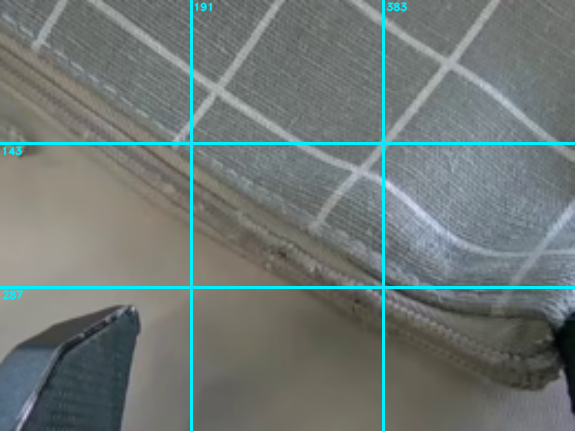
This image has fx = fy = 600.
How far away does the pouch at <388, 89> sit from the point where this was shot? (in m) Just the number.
0.115

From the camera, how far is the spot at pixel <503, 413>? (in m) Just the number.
0.107

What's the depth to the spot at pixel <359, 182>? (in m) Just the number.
0.108

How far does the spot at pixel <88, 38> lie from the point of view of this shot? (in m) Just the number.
0.121

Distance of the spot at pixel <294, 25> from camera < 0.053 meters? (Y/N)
N

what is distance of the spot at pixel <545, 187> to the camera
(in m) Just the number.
0.108

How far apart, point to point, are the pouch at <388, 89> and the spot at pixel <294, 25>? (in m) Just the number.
0.022

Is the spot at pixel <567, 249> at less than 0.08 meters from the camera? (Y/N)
N

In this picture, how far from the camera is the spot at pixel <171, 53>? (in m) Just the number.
0.117

